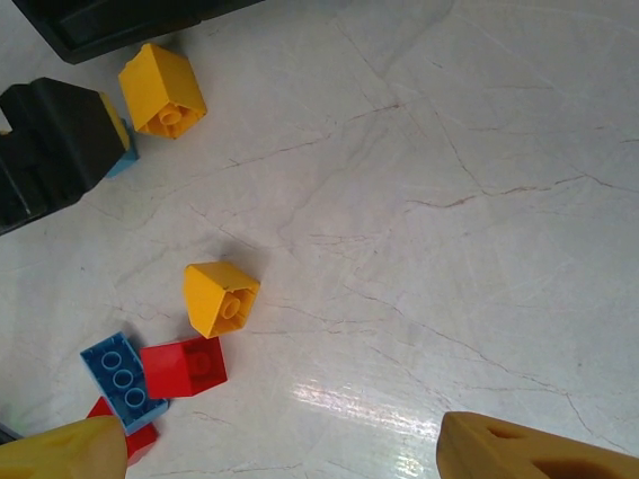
Prompt: Someone directly in front of the camera, looking back at it, wants to face the long blue brick at (x=121, y=380). Should they turn left or right?
Options: right | left
Response: right

Prompt: If the long blue brick at (x=121, y=380) were pushed a little toward the right edge of the frame, would it get farther from the centre?
Options: yes | no
Response: no

